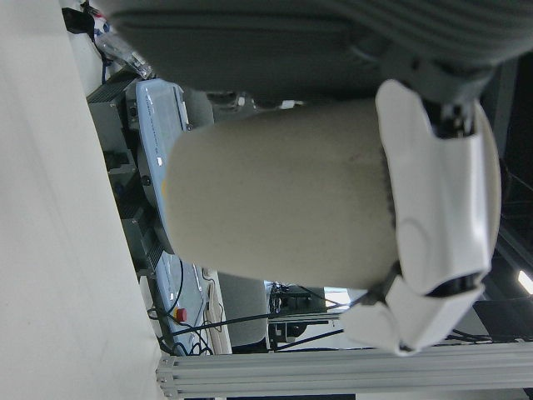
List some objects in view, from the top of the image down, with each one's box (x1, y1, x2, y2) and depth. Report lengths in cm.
clear plastic bag: [95, 32, 152, 79]; 64.8 cm
red emergency stop button: [174, 308, 187, 322]; 82.7 cm
aluminum profile beam: [157, 342, 533, 398]; 55.0 cm

